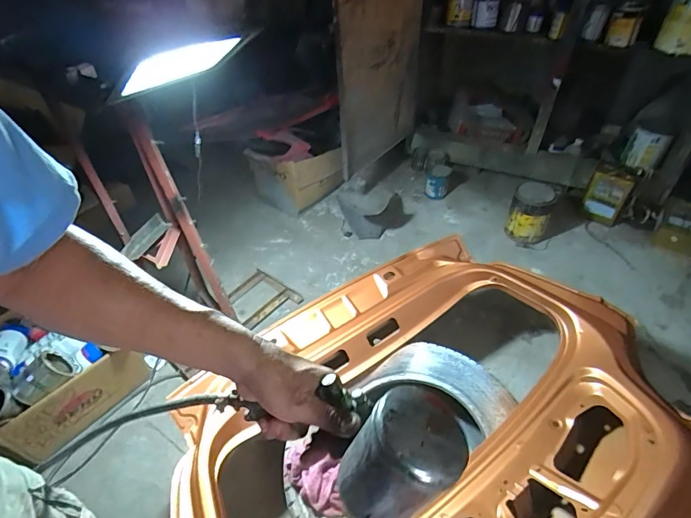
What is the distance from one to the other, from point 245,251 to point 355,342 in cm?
77.2

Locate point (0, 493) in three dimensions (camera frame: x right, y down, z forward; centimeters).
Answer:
(-43.2, 29.5, 53.6)

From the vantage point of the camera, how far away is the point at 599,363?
39.01 inches

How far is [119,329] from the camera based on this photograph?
404 millimetres

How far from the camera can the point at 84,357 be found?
45.94 inches

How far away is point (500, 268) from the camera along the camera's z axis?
4.053 ft

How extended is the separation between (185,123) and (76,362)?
3.706ft

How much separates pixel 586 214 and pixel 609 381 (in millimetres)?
1131

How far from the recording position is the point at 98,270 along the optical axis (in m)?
0.398

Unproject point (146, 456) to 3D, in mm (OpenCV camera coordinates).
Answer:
(-557, 556, 1181)

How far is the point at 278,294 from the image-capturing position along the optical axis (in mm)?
1596

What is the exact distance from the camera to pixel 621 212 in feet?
6.050

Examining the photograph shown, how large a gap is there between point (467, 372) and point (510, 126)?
1.430 metres

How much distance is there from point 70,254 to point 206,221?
57.31 inches

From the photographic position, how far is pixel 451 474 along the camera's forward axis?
0.290 metres

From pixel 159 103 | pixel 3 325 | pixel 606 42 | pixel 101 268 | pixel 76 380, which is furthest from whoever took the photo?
pixel 159 103

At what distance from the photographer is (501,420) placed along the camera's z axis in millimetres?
1015

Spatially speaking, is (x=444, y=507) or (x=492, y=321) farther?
(x=492, y=321)

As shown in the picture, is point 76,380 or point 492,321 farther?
point 492,321

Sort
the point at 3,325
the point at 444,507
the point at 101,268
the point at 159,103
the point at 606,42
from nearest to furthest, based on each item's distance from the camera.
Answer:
the point at 101,268
the point at 444,507
the point at 3,325
the point at 606,42
the point at 159,103

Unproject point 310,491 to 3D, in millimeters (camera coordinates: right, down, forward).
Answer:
(-73, 498, 885)

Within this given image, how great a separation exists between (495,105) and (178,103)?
5.378 feet

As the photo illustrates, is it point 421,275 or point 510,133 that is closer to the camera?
point 421,275
